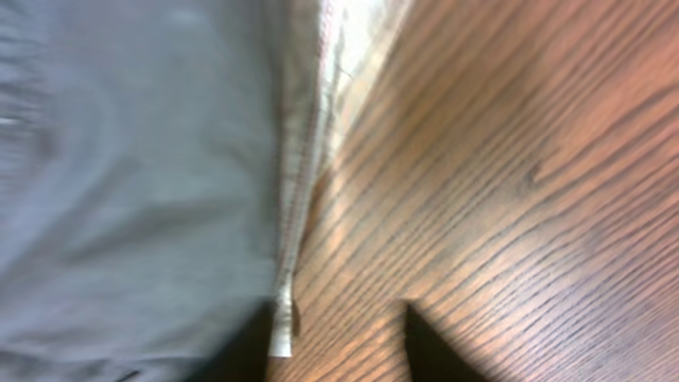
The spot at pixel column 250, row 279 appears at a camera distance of 9 in.
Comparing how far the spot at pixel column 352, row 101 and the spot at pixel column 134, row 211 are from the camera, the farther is the spot at pixel column 134, row 211.
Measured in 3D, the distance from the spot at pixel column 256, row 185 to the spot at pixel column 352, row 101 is 3 in.
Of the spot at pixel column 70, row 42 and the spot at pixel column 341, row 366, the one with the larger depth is the spot at pixel column 341, row 366.
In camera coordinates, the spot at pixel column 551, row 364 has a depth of 9 in.
